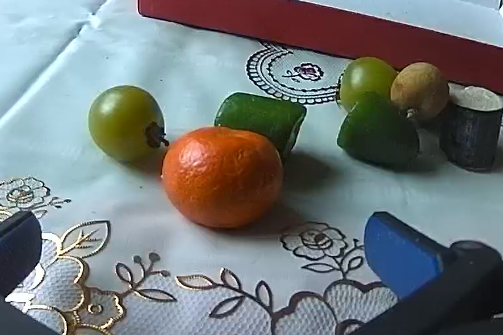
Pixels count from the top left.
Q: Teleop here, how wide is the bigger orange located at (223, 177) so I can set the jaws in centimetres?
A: About 4.4 centimeters.
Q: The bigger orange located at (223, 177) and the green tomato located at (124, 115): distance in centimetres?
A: About 5.9 centimeters.
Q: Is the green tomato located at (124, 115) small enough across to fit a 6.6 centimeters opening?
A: Yes.
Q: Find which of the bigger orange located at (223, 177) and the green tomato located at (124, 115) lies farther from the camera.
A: The green tomato.
